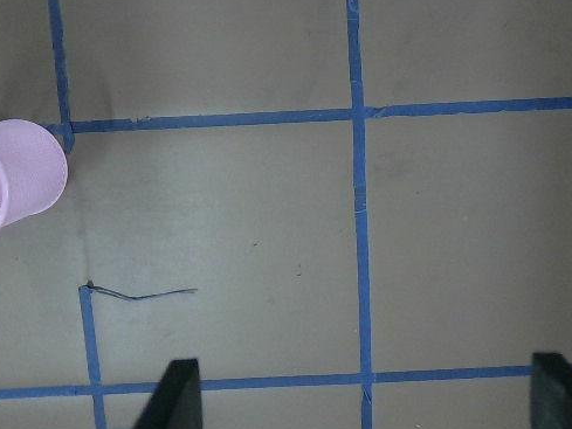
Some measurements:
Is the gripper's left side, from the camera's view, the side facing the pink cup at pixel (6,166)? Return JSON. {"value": "yes"}
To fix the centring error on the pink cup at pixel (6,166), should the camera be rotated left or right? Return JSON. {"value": "left"}
